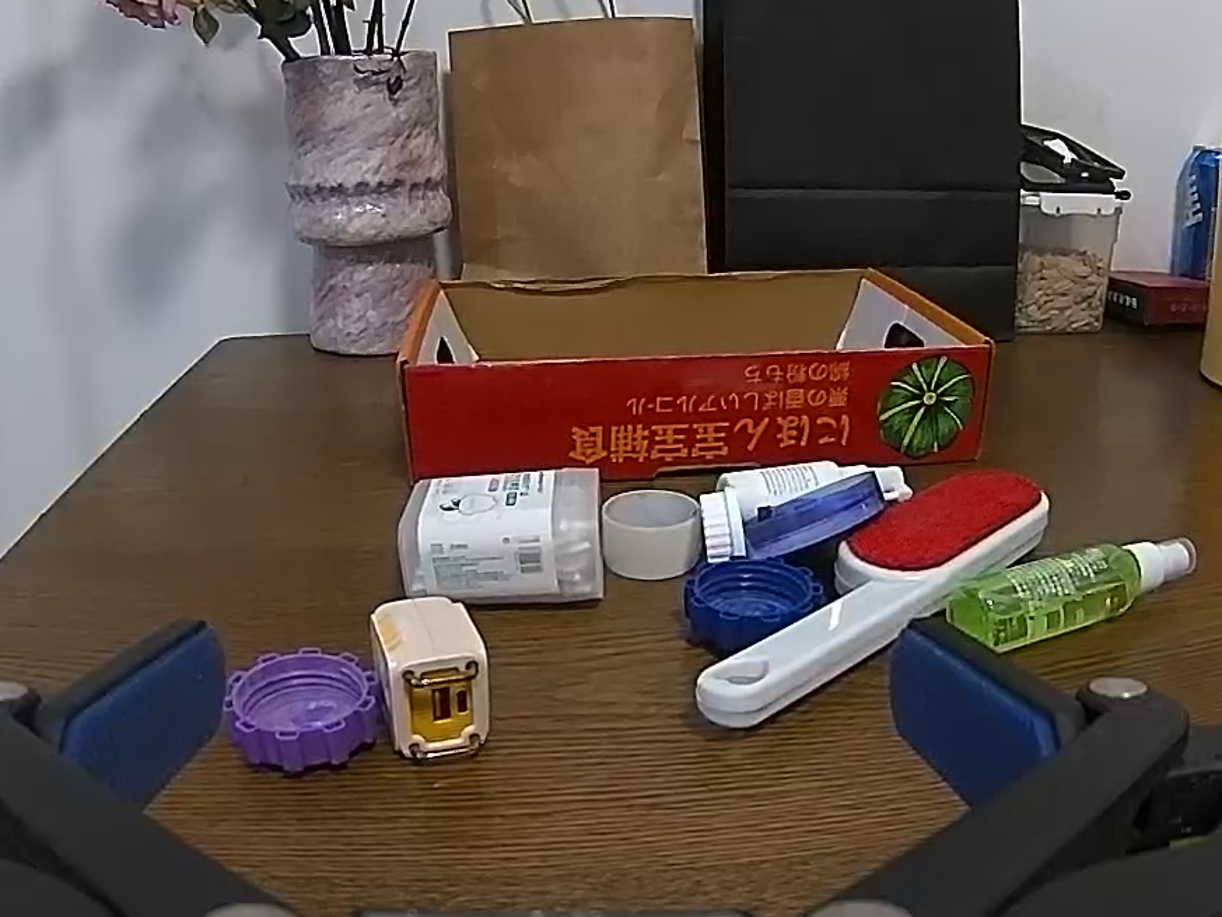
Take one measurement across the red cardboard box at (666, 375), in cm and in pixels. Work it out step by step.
True size ≈ 32.3 cm
Edge pixels: (401, 385), (990, 365)
Size in pixels = √((990 - 401)² + (385 - 365)²) = 589 px
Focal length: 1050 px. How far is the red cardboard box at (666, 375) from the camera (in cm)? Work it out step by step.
Depth = focal length × true size / size in pixels = 1050 × 32.3 / 589 = 57.6 cm
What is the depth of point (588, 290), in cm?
75.9
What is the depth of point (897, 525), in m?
0.426
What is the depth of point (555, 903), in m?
0.266
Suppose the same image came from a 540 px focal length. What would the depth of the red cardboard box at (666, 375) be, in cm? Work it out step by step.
Depth = focal length × true size / size in pixels = 540 × 32.3 / 589 = 29.6 cm
